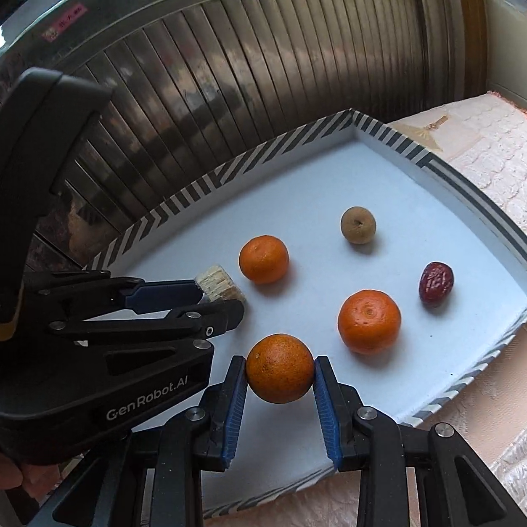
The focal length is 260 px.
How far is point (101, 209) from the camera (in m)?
0.244
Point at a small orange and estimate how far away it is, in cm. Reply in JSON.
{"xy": [369, 318], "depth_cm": 11.9}
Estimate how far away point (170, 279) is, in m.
0.203
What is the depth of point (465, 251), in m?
0.143
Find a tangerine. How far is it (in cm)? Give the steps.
Pixel: (264, 257)
Endpoints: (240, 267), (288, 252)
Size in the image = sqrt((288 - 240)**2 + (267 - 252)**2) = 50 px
Actual size ~ 3.1 cm
Distance = focal length * actual size / size in the image = 260 * 3.1 / 50 = 16.1 cm
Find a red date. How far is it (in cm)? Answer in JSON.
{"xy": [437, 279], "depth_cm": 12.5}
